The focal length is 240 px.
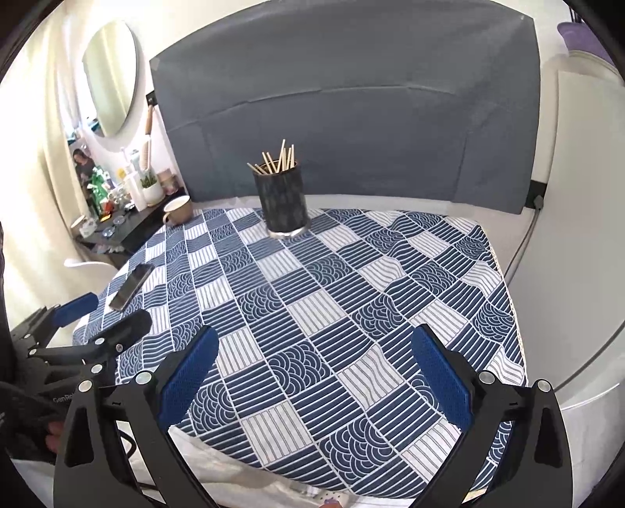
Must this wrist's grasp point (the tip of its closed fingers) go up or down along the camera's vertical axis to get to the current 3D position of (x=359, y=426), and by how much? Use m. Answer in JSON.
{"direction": "down", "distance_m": 0.170}

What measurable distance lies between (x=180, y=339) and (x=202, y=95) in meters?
0.678

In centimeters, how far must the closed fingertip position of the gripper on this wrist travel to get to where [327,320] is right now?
25.7

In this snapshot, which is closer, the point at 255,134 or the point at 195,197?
the point at 255,134

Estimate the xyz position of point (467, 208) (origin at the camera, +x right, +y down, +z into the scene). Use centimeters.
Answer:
(44.1, -14.7, 57.0)

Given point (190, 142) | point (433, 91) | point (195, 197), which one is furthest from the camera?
point (195, 197)

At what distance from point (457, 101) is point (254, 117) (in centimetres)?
53.8

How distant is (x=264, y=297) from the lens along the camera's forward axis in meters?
0.433

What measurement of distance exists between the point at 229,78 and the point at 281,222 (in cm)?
45.6

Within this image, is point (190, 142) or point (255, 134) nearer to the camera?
point (255, 134)

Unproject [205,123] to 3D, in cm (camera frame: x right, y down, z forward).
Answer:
(-33.8, -43.1, 61.7)

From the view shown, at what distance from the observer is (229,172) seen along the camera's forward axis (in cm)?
72.7

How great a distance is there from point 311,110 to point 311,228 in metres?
0.309

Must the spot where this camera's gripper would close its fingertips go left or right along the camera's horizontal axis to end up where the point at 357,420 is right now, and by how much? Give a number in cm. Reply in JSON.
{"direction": "right", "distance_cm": 5.5}

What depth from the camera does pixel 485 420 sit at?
45mm

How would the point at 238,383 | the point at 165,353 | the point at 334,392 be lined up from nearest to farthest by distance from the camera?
the point at 334,392 → the point at 238,383 → the point at 165,353

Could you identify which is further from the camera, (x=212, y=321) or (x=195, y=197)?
(x=195, y=197)

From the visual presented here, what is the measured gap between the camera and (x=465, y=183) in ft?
1.747

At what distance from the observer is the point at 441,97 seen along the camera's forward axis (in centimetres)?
41.0

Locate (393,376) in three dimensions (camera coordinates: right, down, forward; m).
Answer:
(0.112, 0.159, 0.288)

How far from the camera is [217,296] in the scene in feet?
1.464

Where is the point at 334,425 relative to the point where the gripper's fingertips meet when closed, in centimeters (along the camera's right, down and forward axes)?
(2.7, 17.0, 11.9)

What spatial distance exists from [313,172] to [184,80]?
1.750 ft

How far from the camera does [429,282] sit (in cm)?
40.4

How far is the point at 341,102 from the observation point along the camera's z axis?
49.8cm

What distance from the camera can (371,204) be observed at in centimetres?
66.2

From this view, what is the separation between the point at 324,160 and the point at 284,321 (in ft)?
1.463
